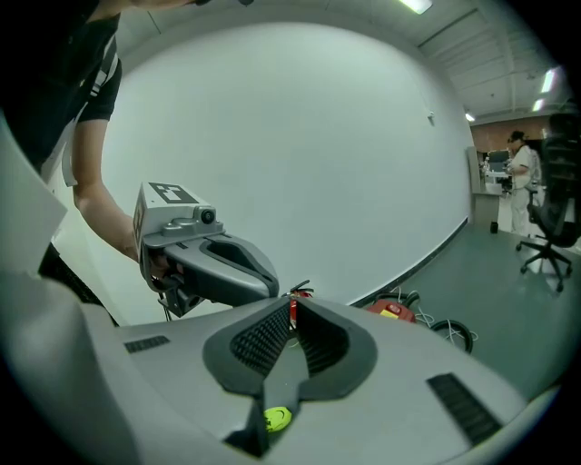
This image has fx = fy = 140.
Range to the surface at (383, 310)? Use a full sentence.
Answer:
The surface at (383, 310) appears at a camera distance of 40.2 centimetres.
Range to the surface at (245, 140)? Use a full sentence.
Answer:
The surface at (245, 140) appears at a camera distance of 54.5 centimetres.
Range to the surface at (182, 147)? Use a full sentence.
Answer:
The surface at (182, 147) appears at a camera distance of 49.3 centimetres.
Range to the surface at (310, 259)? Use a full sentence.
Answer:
The surface at (310, 259) appears at a camera distance of 71.2 centimetres.
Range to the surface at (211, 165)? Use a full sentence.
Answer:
The surface at (211, 165) appears at a camera distance of 54.2 centimetres.
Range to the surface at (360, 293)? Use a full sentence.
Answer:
The surface at (360, 293) appears at a camera distance of 83.1 centimetres.
